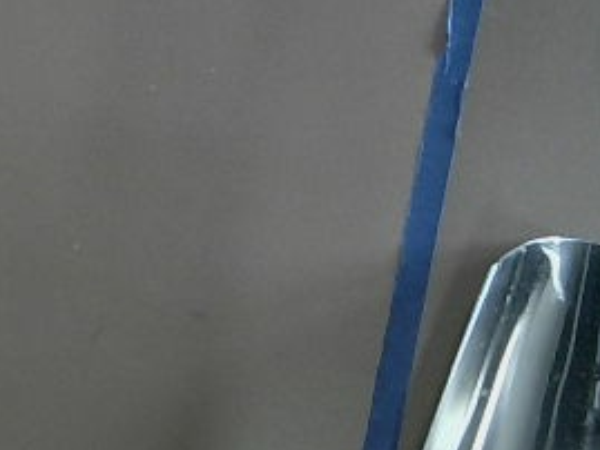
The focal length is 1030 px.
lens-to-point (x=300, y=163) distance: 32 cm.
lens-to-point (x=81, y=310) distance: 32 cm.
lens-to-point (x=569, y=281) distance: 31 cm.
